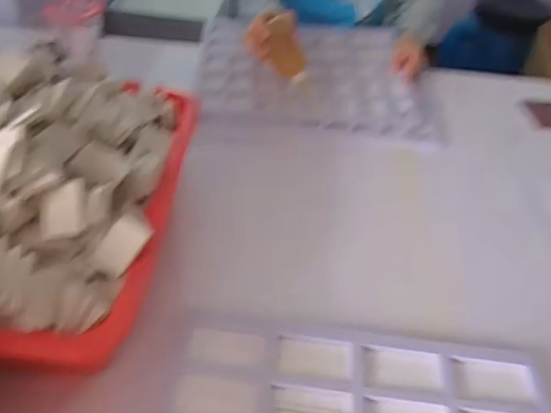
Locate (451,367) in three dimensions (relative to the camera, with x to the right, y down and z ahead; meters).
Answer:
(0.206, 0.188, 0.594)

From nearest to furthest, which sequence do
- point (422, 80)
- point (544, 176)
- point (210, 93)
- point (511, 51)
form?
1. point (544, 176)
2. point (210, 93)
3. point (422, 80)
4. point (511, 51)

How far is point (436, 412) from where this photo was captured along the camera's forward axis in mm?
543

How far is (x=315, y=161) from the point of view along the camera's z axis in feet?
2.988

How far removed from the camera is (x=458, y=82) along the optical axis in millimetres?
1057

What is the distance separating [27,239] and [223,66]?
0.625 metres

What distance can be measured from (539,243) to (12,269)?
2.389 feet

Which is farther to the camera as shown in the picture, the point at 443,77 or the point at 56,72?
the point at 443,77

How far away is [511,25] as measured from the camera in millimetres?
1735

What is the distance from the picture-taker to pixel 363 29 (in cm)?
112.1

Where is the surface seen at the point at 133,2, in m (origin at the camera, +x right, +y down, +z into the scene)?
(-0.424, -0.611, 1.519)

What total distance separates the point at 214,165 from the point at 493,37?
1393 mm

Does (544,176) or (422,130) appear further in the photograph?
(422,130)

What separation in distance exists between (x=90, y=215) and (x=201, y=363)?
0.202 metres

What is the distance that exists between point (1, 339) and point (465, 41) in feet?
6.222

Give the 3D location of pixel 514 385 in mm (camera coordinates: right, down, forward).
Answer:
(272, 203, 576)

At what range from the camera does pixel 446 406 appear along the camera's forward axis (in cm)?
55.0

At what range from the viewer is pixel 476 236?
33.02 inches

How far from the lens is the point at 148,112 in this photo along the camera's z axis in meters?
0.670

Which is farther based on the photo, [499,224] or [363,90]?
[363,90]

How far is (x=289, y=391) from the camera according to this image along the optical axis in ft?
1.834

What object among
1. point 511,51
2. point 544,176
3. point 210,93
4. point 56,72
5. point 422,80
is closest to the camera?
point 56,72

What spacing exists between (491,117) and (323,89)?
1.048ft
